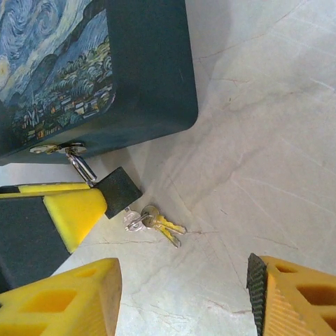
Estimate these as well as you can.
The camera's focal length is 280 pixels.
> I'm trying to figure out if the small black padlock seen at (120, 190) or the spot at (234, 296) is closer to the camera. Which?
The spot at (234, 296), it seems.
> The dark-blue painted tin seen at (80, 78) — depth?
Maybe 14.3 cm.
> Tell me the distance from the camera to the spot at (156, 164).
Roughly 20.8 cm.
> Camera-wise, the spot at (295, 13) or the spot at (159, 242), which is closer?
Should be the spot at (295, 13).
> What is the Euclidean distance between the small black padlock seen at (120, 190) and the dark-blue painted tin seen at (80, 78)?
approx 9.1 cm
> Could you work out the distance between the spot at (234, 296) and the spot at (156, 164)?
Just about 10.4 cm.
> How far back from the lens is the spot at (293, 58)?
Estimated at 14.8 cm.
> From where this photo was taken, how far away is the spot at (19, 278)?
The spot at (19, 278) sits about 14.3 cm away.
